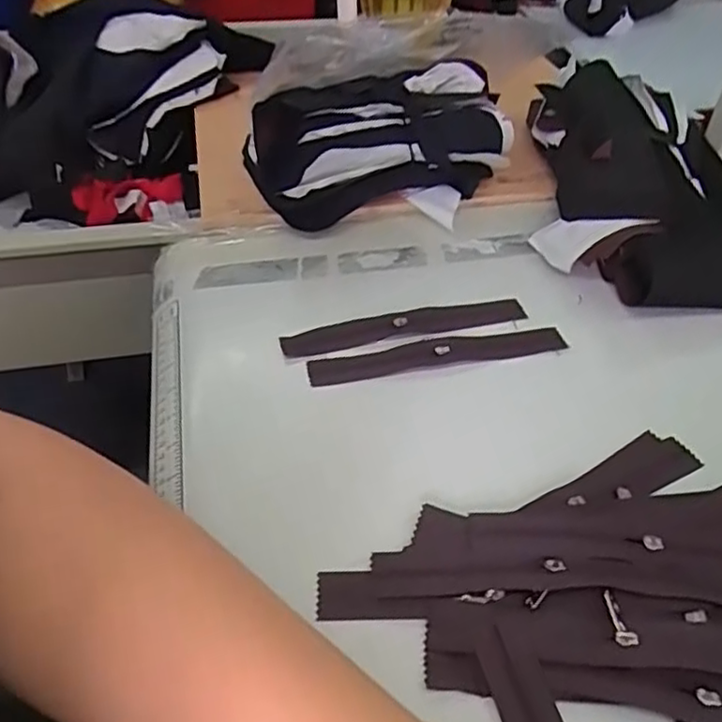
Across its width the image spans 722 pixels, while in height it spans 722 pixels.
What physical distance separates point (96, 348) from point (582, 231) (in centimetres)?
47.1

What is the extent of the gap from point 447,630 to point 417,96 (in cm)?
46.5

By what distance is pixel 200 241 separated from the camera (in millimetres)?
570

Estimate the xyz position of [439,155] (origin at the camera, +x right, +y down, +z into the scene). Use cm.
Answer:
(6.9, -18.3, 58.4)

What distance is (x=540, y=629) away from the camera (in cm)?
31.7

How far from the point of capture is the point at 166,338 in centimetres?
49.4

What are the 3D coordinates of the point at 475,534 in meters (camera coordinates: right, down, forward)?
(0.062, 0.093, 0.354)

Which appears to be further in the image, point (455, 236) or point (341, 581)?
point (455, 236)

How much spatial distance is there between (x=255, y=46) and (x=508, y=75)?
1.093 ft

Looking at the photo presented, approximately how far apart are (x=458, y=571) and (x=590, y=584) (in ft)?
0.213

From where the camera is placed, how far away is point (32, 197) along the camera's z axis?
79.2 cm

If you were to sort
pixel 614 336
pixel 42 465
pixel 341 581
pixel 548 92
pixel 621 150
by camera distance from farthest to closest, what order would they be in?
pixel 548 92, pixel 621 150, pixel 614 336, pixel 341 581, pixel 42 465

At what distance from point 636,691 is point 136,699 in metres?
0.217

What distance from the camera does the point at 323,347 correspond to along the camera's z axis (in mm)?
476

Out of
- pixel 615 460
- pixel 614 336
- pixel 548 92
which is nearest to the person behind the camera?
pixel 615 460

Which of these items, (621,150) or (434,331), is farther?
(621,150)

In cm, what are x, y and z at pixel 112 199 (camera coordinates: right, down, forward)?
(-26.3, -17.2, 70.0)

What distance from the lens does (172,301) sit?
0.521m

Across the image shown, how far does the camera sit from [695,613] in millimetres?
320

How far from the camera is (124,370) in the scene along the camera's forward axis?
68.2cm

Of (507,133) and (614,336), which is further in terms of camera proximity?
(507,133)

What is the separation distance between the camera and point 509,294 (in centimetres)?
52.4

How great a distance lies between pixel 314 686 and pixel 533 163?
562mm
